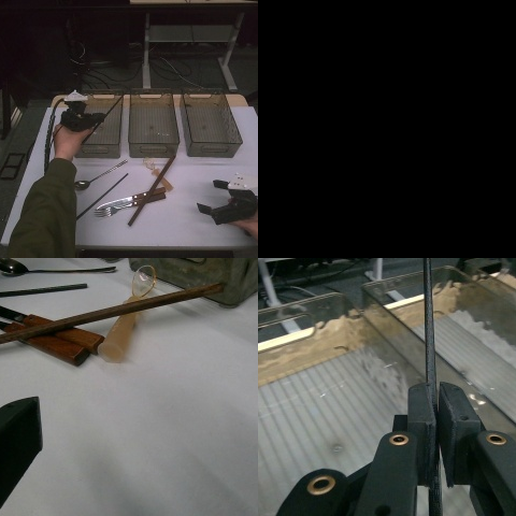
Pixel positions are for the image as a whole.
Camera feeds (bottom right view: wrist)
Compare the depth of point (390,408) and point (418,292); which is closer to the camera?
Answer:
Point (390,408).
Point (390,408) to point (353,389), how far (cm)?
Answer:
Roughly 4.9cm.
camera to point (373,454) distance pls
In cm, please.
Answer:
Roughly 22.2cm.
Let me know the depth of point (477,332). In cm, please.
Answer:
Roughly 34.4cm.
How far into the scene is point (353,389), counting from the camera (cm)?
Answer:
Roughly 26.8cm.
